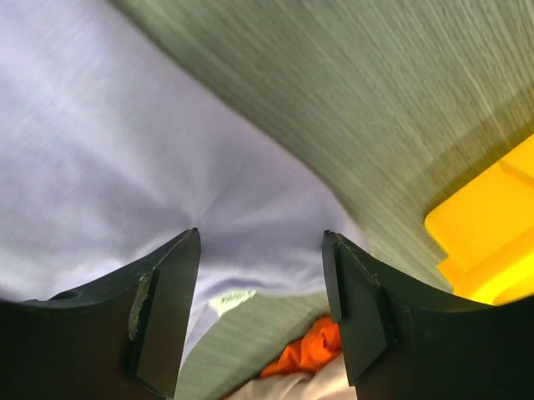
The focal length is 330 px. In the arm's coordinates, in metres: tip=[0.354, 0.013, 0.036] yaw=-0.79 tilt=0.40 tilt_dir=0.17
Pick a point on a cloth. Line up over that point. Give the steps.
Cloth: pixel (312, 352)
Where the gripper would land: (257, 227)
Error right in the picture ≈ 0.034 m
Error up in the picture ≈ -0.105 m
Picture right, in the arm's axes = (cos(yaw), sin(yaw)) = (cos(-0.79), sin(-0.79)) = (0.704, -0.710)
Picture up, in the arm's axes = (-sin(yaw), cos(yaw)) = (0.710, 0.704)
Move = error right × picture right + error up × picture up = 0.034 × (0.704, -0.710) + (-0.105) × (0.710, 0.704) = (-0.051, -0.098) m
Goal = tip + move = (0.354, 0.013) + (-0.051, -0.098) = (0.303, -0.085) m
Length of the move = √((-0.051)² + (-0.098)²) = 0.110 m
Already lined up (within 0.02 m)? 0.110 ≥ 0.02, so no
